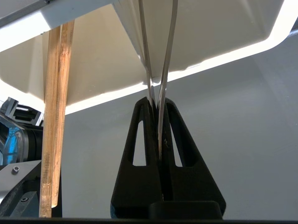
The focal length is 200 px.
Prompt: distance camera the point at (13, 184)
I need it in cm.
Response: 29.0 cm

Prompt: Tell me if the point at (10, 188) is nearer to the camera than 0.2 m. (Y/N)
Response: N

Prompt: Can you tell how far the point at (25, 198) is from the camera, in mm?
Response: 307 mm

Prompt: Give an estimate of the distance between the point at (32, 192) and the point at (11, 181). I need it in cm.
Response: 3.8 cm

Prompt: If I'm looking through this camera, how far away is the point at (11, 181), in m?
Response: 0.292 m

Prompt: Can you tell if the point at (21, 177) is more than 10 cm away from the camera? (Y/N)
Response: Y

